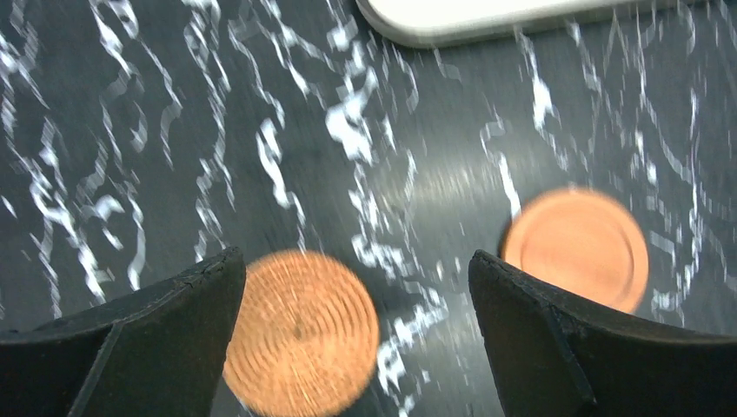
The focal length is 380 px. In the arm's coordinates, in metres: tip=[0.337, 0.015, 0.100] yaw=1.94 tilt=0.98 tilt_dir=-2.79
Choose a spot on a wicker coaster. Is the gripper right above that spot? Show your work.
Wicker coaster: at (300, 360)
Going straight down, the gripper lands at: (355, 254)
Gap right in the picture ≈ -0.033 m
Gap up in the picture ≈ -0.062 m
Picture right, in the arm's axes = (cos(yaw), sin(yaw)) = (cos(1.94), sin(1.94)) = (-0.361, 0.933)
Picture up, in the arm's axes = (-sin(yaw), cos(yaw)) = (-0.933, -0.361)
Move = gap right * picture right + gap up * picture up = -0.033 * (-0.361, 0.933) + (-0.062) * (-0.933, -0.361) = (0.070, -0.008) m
Goal = tip + move = (0.337, 0.015) + (0.070, -0.008) = (0.407, 0.007) m
Length of the move = sqrt(0.070^2 + (-0.008)^2) = 0.070 m
Lined up (within 0.02 m)? 0.070 >= 0.02, so no
